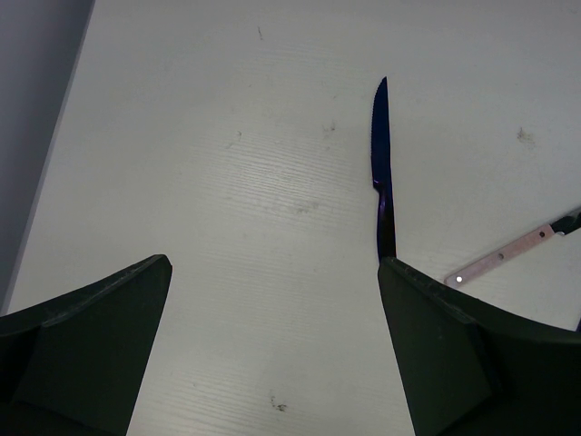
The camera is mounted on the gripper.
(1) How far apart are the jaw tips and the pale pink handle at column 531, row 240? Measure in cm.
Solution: Around 30.5 centimetres, I'd say.
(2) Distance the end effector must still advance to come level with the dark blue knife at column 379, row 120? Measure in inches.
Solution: That'd be 8.9 inches.
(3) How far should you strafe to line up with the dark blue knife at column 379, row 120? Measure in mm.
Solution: My estimate is 99 millimetres to the right.
